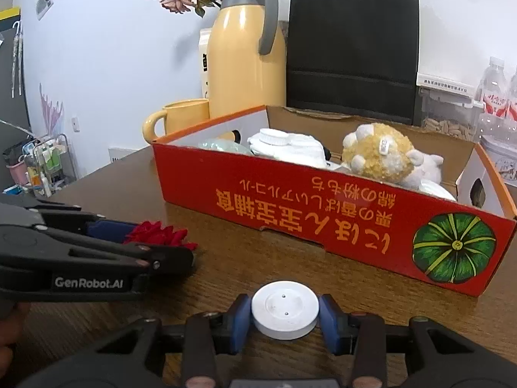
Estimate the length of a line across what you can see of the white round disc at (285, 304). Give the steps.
Real size ≈ 3.3 cm
Edges: (285, 280), (285, 340)
Size in pixels = 340 − 280 = 60 px
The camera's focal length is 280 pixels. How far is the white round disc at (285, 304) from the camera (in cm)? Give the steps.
Distance from the camera = focal length × real size ÷ size in pixels = 280 × 3.3 ÷ 60 = 15.4 cm
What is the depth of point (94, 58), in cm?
87.2
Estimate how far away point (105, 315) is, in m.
0.165
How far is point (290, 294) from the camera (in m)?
0.151
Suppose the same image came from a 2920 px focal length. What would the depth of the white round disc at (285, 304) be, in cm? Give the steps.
Distance from the camera = focal length × real size ÷ size in pixels = 2920 × 3.3 ÷ 60 = 160.6 cm
